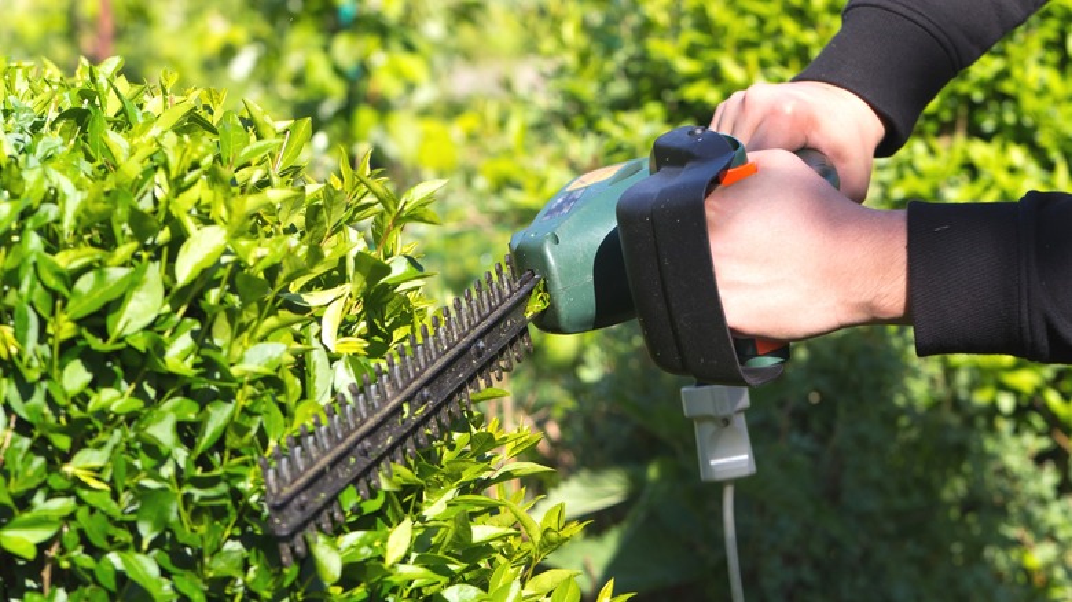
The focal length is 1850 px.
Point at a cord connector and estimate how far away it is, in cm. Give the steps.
Pixel: (720, 430)
Opposite edges: (708, 385), (731, 477)
Size in pixels = sqrt((731 - 708)**2 + (477 - 385)**2) = 95 px
Actual size ~ 6.2 cm
Distance from the camera = focal length * actual size / size in pixels = 1850 * 6.2 / 95 = 120.7 cm
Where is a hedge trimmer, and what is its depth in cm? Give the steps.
Pixel: (584, 287)
Opposite edges: (267, 489), (828, 172)
Size in pixels = sqrt((828 - 267)**2 + (489 - 172)**2) = 644 px
Actual size ~ 32.8 cm
Distance from the camera = focal length * actual size / size in pixels = 1850 * 32.8 / 644 = 94.2 cm
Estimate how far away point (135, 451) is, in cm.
82.0
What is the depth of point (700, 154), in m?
0.971
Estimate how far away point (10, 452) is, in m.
0.792
